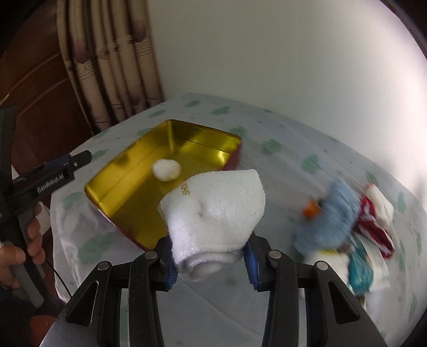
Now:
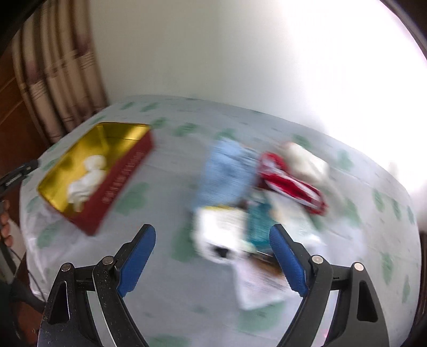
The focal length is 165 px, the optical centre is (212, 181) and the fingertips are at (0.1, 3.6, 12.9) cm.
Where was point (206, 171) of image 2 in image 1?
[326, 214]
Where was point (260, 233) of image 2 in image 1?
[359, 279]
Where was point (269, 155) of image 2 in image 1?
[367, 201]
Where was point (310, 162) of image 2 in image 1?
[385, 207]
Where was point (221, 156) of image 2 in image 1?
[341, 201]
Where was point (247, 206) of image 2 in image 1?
[350, 252]
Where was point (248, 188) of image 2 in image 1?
[349, 232]
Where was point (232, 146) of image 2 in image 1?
[348, 191]
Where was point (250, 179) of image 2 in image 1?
[352, 224]
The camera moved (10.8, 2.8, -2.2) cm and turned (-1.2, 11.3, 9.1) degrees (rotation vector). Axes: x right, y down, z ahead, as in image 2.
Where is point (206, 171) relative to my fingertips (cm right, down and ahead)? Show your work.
Same point in image 1: (326, 214)
Lens distortion: too large to triangulate
Depth by eye ≈ 19.9 cm
Right of the camera = (x - centre x) × depth / focal length = (206 - 212) × 19.9 / 165 = -0.7 cm
Down from the camera = (y - centre y) × depth / focal length = (171 - 181) × 19.9 / 165 = -1.2 cm
Offset = (right, down, depth) - fingertips = (-0.7, -1.2, 19.9) - (0.1, 3.6, 12.9) = (-0.8, -4.8, 7.0) cm
Would closing now pinch that exact spot? no
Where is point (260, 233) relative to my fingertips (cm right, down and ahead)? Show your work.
Same point in image 1: (359, 279)
Lens distortion: too large to triangulate
Depth by eye ≈ 15.5 cm
Right of the camera ≈ 4.8 cm
Down from the camera ≈ 5.3 cm
Offset = (right, down, depth) - fingertips = (4.8, 5.3, 15.5) - (0.1, 3.6, 12.9) = (4.7, 1.7, 2.6) cm
Would closing now pinch that exact spot? no
